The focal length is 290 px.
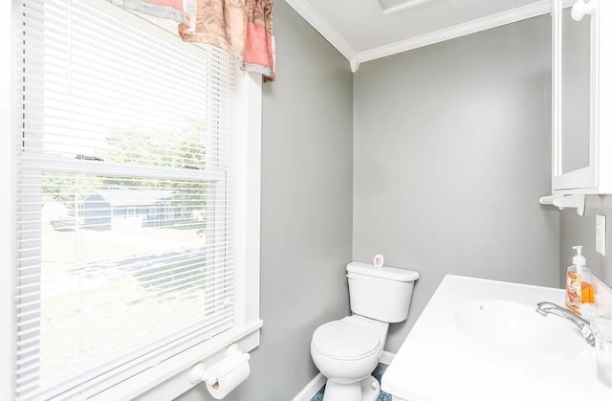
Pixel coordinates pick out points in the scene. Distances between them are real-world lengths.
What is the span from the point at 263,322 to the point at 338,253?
836 millimetres

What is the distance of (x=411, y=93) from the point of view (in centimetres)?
210

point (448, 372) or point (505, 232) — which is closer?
point (448, 372)

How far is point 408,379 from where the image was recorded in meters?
0.70

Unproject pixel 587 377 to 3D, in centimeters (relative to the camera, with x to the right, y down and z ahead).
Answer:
(68, 42, 69)

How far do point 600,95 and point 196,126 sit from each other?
1230 millimetres

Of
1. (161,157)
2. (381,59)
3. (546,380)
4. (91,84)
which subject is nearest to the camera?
(546,380)

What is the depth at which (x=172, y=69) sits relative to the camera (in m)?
1.11

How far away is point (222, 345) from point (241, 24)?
1.35 metres

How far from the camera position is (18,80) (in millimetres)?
744

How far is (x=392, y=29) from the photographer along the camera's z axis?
1.96 meters

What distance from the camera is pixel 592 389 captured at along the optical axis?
647 mm

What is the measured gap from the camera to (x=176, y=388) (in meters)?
1.05

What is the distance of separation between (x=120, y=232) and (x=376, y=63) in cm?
208

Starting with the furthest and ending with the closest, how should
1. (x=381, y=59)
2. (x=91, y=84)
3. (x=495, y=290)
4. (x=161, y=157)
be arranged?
(x=381, y=59) > (x=495, y=290) > (x=161, y=157) > (x=91, y=84)

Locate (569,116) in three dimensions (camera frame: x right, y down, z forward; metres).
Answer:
(0.88, -0.28, 0.96)

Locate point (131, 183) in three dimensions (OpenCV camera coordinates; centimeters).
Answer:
(-61, -6, 101)

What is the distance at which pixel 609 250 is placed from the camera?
0.93 m

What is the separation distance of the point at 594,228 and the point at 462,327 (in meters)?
0.64

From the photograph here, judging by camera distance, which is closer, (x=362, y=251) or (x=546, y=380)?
(x=546, y=380)

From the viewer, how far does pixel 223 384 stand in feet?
3.59

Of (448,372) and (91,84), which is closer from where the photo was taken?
(448,372)

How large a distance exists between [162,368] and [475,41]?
2.47 m
